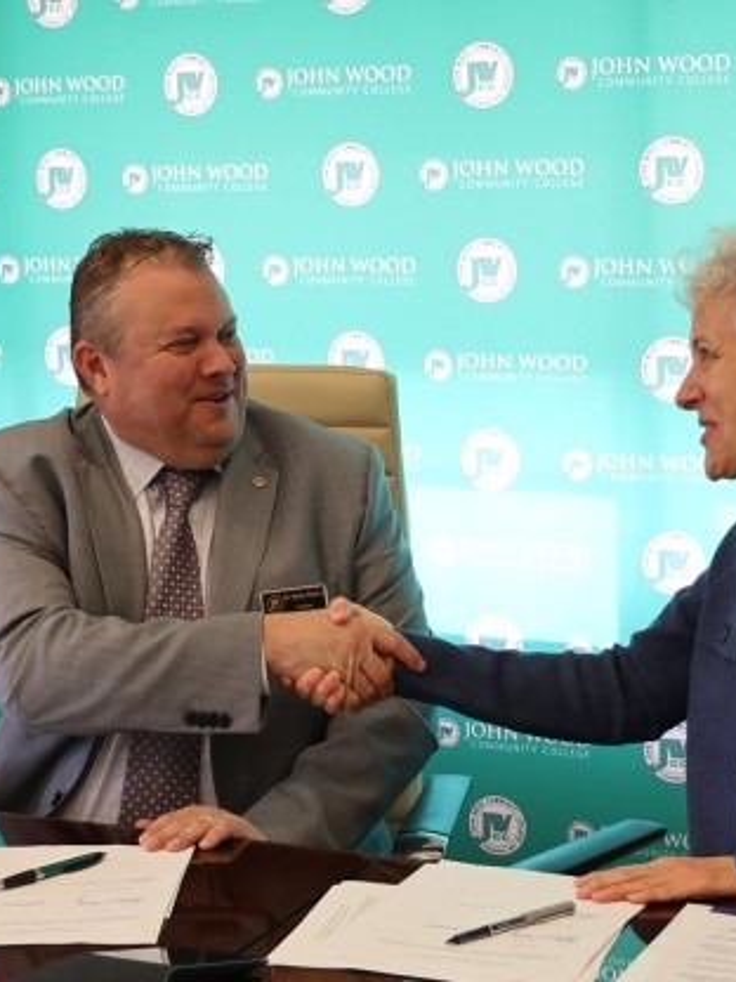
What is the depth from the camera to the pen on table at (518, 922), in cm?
173.1
